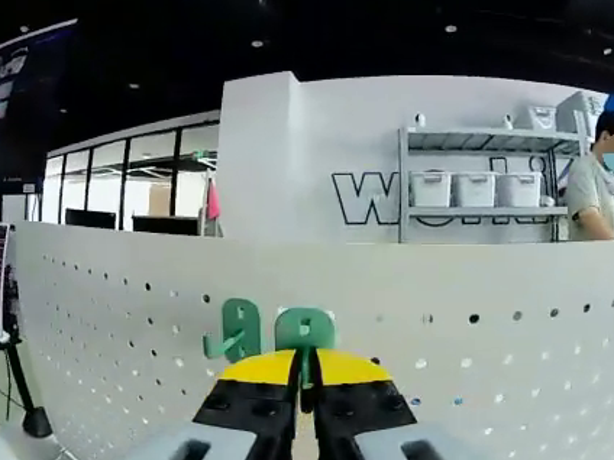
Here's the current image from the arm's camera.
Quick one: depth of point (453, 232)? 240 centimetres
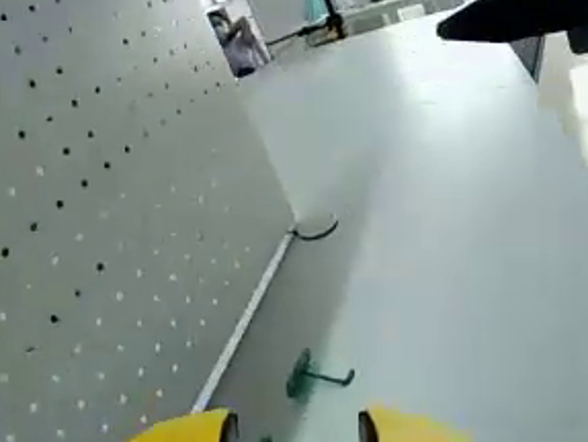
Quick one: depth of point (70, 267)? 25 centimetres
